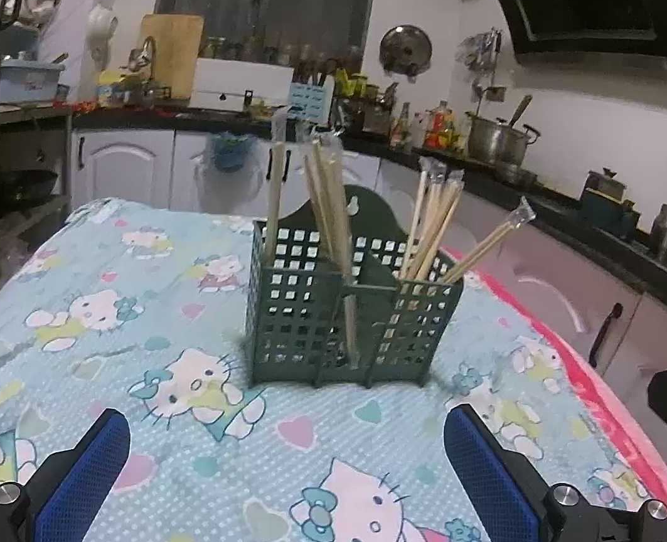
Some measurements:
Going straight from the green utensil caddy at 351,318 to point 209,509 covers 18.3 cm.
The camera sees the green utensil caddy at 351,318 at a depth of 31.4 cm.
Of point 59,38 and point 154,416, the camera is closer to point 154,416.
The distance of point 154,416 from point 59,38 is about 184.8 cm.
